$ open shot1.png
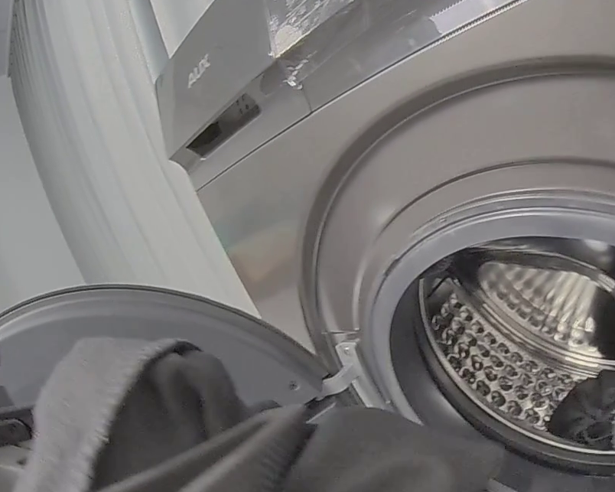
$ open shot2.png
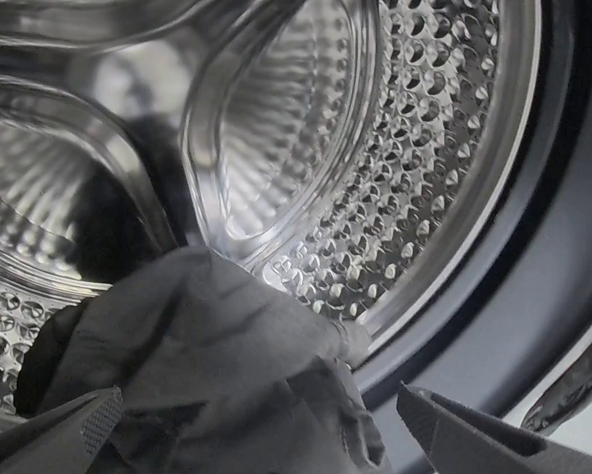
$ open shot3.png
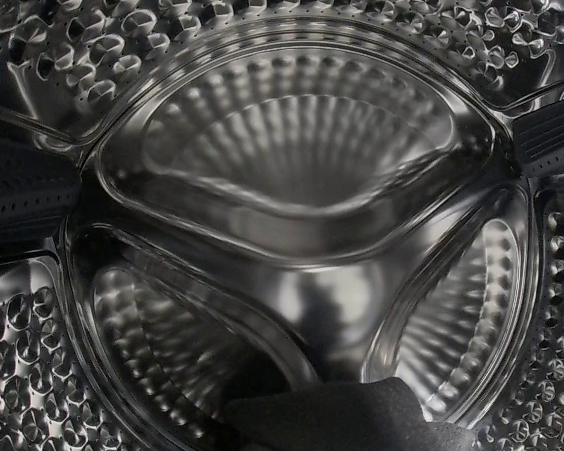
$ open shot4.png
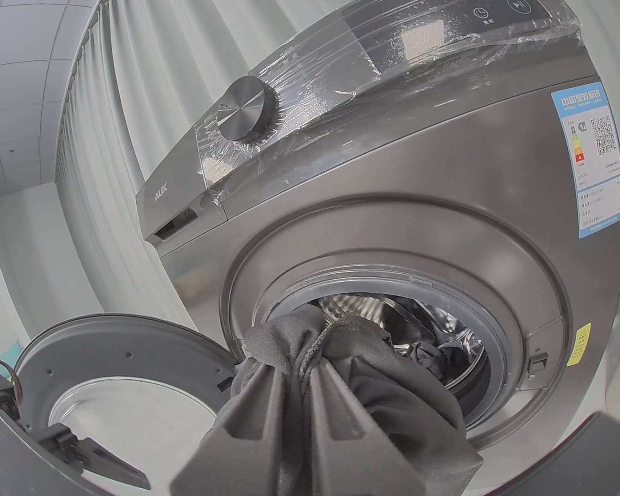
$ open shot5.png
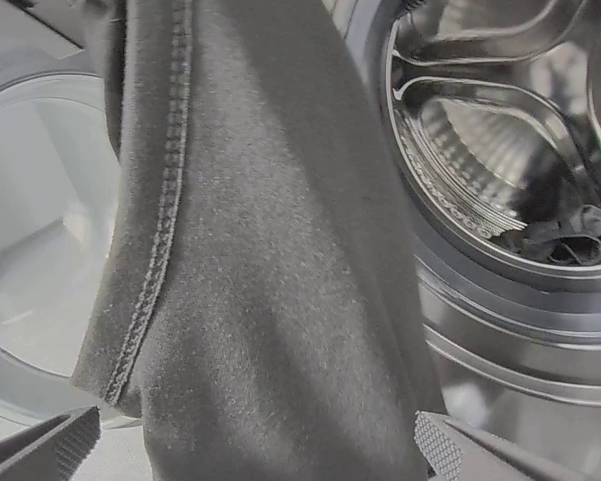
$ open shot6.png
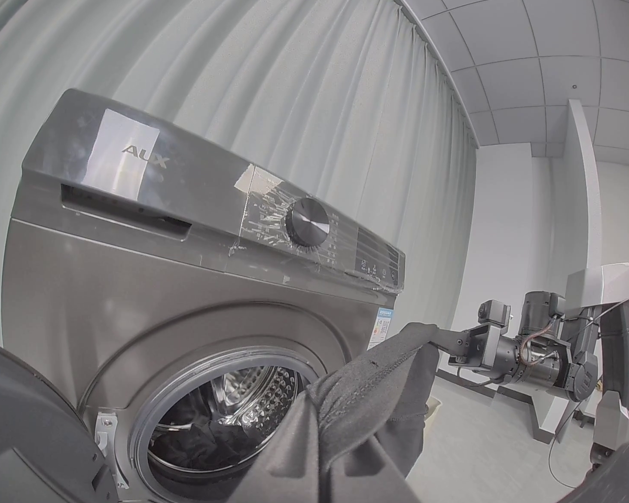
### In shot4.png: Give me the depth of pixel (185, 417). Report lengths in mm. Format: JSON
{"result_mm": 244}

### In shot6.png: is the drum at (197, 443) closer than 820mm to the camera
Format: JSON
{"result": true}

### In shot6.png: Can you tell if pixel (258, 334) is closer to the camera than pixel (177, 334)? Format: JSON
{"result": false}

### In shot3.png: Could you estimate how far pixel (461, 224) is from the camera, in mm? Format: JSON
{"result_mm": 215}

